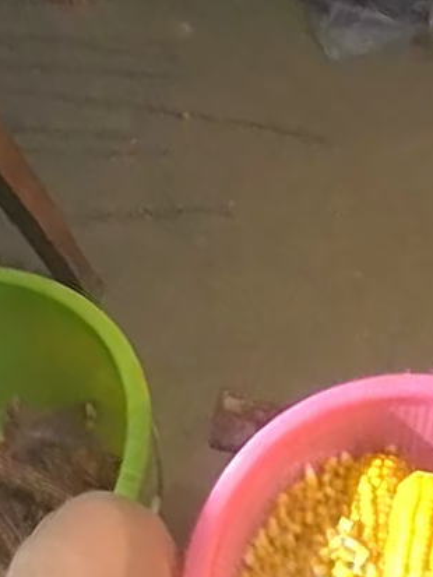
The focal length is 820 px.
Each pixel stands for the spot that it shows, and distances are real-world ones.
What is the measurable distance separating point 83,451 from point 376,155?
0.634 m

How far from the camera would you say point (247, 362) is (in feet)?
3.879

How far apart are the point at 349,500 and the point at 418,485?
0.059 metres

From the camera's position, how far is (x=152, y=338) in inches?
46.34

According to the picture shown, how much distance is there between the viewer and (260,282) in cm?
119.9

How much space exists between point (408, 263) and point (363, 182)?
0.143m

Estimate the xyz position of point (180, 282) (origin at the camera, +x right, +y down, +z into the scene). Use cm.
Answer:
(-5.1, -0.6, 119.0)

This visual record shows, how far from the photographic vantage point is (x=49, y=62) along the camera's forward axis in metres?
1.350

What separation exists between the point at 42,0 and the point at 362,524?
1.246 metres

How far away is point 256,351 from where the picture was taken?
1.185 meters

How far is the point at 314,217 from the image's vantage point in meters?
1.216

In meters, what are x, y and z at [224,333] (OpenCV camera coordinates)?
(0.011, 0.066, 1.186)

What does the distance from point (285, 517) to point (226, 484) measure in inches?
2.55

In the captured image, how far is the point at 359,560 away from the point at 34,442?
1.617 ft

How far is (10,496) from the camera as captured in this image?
92.0 centimetres

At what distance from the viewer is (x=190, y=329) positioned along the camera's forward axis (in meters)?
1.183

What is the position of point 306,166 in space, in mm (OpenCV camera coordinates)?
(136, -181, 1250)

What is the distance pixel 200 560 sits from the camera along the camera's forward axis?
0.493 meters
